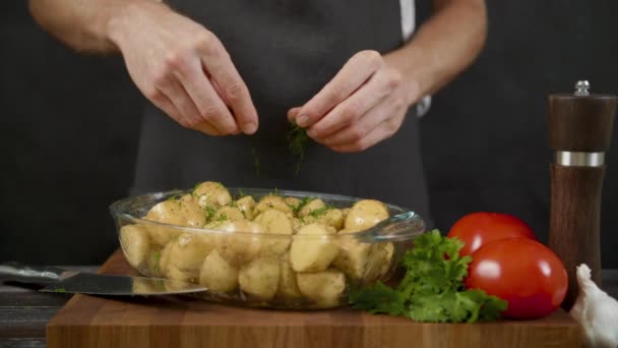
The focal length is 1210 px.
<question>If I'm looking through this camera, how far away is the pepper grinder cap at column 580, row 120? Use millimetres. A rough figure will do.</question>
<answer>1069 millimeters</answer>
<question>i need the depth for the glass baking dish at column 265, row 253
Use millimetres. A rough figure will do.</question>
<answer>1015 millimeters</answer>
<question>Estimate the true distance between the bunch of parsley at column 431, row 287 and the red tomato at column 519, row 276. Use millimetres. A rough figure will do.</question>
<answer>74 millimeters</answer>
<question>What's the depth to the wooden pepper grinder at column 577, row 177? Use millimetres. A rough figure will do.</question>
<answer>1081 millimeters</answer>
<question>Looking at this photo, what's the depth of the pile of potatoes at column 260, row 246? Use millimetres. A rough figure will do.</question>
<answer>1015 millimeters</answer>
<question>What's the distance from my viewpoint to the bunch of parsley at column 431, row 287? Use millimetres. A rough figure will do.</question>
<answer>1022 millimeters</answer>
